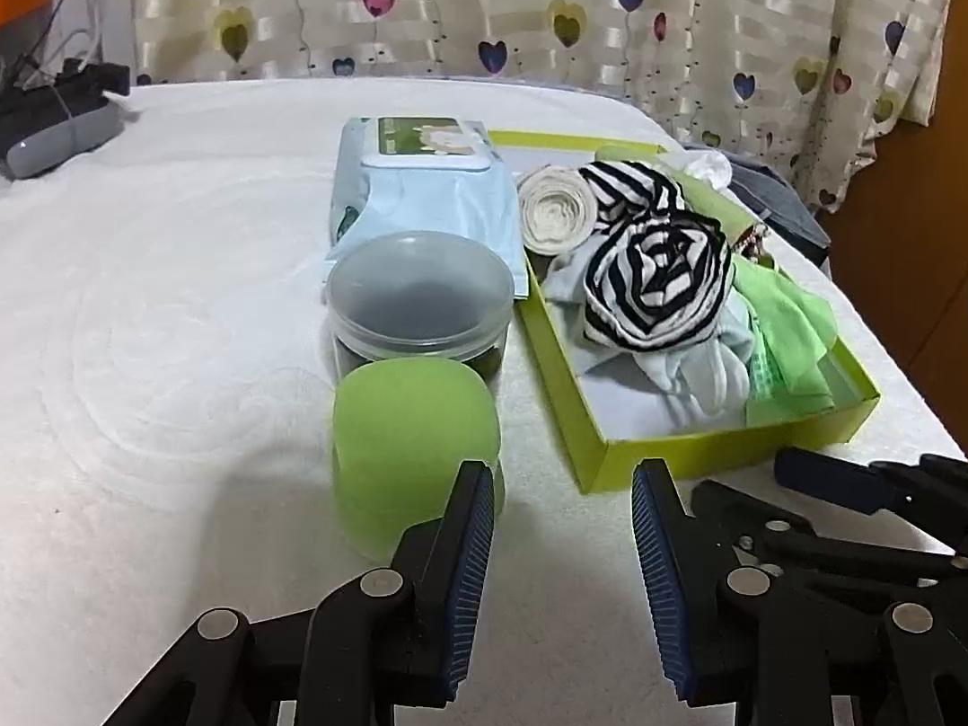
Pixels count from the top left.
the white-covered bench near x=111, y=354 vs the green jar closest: green jar
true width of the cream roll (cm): 3.8
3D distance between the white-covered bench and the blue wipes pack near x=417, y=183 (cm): 17.7
